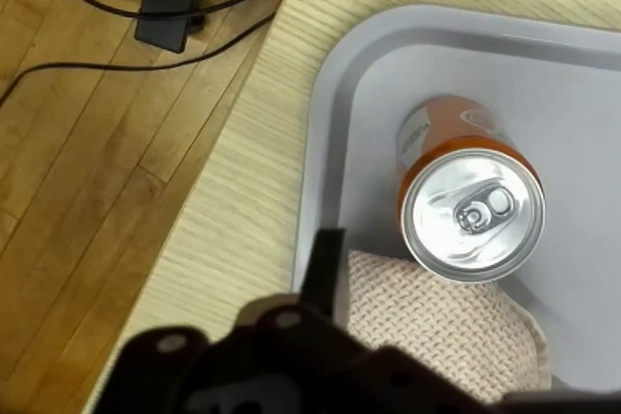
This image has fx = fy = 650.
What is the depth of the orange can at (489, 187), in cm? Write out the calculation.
Actual span ≈ 5.3 cm
Edges: (399, 191), (542, 186)
Span in the image = √((542 - 399)² + (191 - 186)²) = 143 px
Depth = focal length · actual span / span in the image = 650 · 5.3 / 143 = 24.1 cm
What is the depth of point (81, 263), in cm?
115.4
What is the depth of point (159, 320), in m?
0.372
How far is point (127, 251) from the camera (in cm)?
114.9
